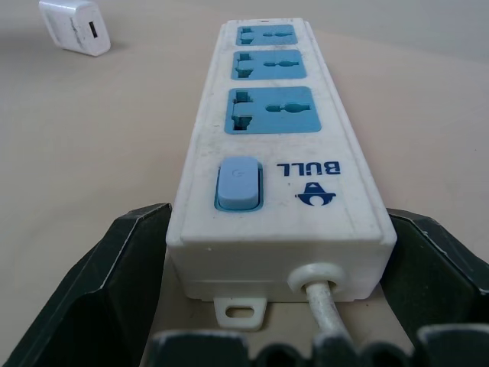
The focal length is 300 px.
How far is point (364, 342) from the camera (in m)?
0.087
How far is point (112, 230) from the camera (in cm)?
7.3
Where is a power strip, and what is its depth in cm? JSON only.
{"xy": [279, 210], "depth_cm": 7.4}
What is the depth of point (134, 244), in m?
0.071
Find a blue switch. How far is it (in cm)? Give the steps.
Position in the image: (238, 185)
Endpoints: (218, 183), (258, 183)
Size in the image = 258 − 218 = 40 px
Actual size ≈ 1.0 cm
Distance = focal length × actual size / size in the image = 300 × 1.0 / 40 = 7.5 cm
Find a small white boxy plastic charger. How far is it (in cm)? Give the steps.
Position in the image: (75, 24)
Endpoints: (47, 28), (105, 28)
Size in the image = 105 − 47 = 58 px
Actual size ≈ 4.9 cm
Distance = focal length × actual size / size in the image = 300 × 4.9 / 58 = 25.3 cm
